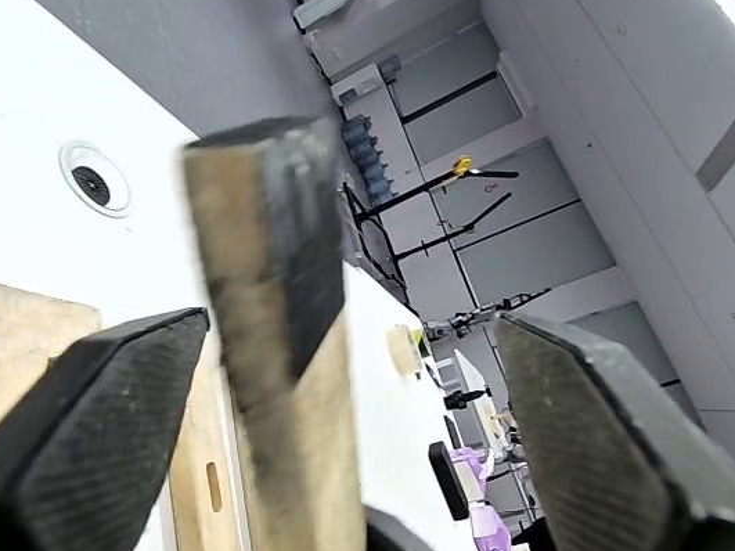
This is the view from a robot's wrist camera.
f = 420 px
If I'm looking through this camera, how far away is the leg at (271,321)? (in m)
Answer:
About 0.070 m.
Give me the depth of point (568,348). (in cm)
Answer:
About 6.5 cm.
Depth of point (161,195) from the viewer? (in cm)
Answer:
About 36.5 cm.
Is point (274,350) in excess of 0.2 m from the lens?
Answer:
No.
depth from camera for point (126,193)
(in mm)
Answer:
About 326 mm.
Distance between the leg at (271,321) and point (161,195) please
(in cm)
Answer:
About 34.5 cm.
